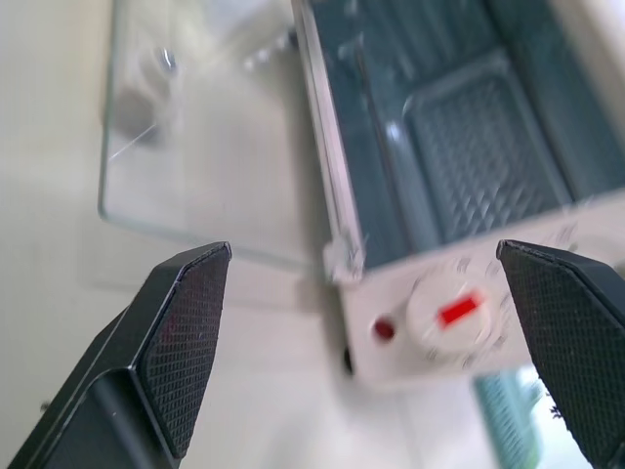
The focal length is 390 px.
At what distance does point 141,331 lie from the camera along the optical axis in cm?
6.2

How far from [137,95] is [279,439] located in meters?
0.18

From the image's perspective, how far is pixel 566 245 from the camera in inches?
6.68

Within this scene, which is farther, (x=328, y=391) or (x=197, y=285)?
(x=328, y=391)

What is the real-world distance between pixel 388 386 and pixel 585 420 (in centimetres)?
14.5

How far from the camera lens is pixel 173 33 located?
23.2 centimetres

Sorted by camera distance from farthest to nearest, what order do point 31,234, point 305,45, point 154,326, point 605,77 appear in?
point 305,45 > point 605,77 > point 31,234 > point 154,326

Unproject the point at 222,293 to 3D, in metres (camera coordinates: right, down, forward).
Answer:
(-0.021, 0.015, 0.095)

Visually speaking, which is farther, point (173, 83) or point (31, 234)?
point (173, 83)

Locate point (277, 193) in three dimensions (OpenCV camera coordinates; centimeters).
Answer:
(-2.1, -2.8, 27.1)

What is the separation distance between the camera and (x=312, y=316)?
245 mm

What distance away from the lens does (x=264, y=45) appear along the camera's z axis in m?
0.34

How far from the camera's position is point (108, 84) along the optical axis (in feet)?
0.57

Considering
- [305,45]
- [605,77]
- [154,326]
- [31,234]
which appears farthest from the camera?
[305,45]

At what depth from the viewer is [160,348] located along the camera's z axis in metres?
0.06

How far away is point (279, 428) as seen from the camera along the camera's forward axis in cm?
19.2

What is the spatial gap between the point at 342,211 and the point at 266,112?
12.1cm

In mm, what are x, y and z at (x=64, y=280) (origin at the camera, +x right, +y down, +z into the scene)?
(-83, 16, 131)

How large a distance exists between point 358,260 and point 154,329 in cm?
16.6

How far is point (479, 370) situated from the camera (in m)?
0.18

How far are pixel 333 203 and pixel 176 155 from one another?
9.2 cm

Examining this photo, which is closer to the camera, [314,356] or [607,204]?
[607,204]

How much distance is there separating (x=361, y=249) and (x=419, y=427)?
199 millimetres
